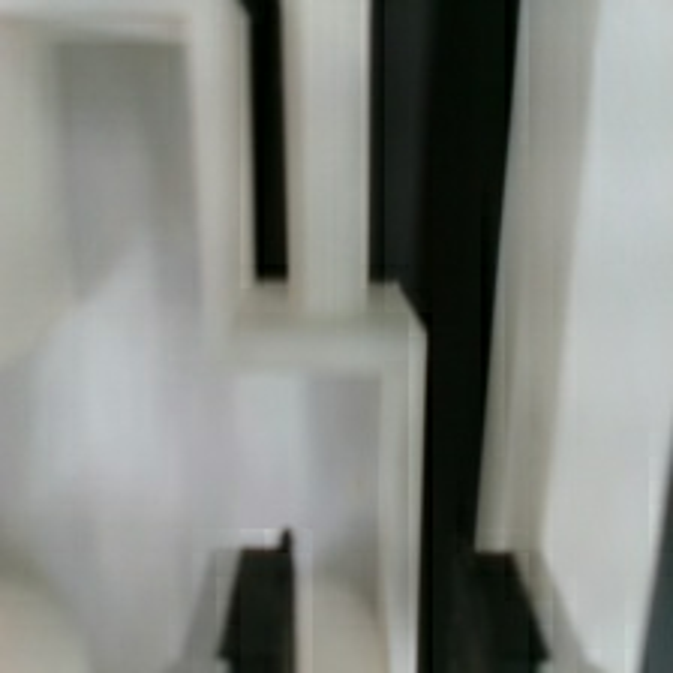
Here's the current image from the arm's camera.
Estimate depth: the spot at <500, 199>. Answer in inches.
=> around 4.1 inches
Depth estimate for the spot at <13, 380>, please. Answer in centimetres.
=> around 10.1 centimetres
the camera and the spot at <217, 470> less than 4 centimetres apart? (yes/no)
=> no
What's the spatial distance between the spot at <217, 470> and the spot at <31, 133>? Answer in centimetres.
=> around 5.2 centimetres
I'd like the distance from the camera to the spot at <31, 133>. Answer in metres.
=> around 0.087 metres
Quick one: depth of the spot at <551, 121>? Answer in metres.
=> around 0.087 metres
